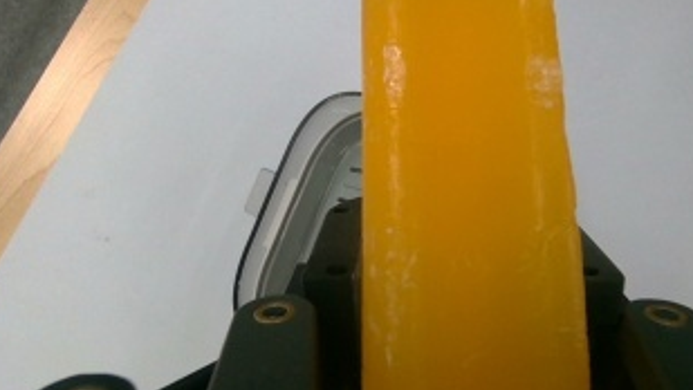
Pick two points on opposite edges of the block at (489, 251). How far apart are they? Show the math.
Actual span ≈ 3.4 cm
Endpoints: (362, 251), (581, 251)
Apparent span = 581 - 362 = 219 px
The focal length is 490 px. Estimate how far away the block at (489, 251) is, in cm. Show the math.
Depth = focal length · actual span / apparent span = 490 · 3.4 / 219 = 7.6 cm
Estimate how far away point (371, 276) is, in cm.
7.4
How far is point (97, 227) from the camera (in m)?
0.274
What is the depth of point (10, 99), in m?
1.133
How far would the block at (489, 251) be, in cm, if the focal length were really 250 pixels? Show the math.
Depth = focal length · actual span / apparent span = 250 · 3.4 / 219 = 3.9 cm
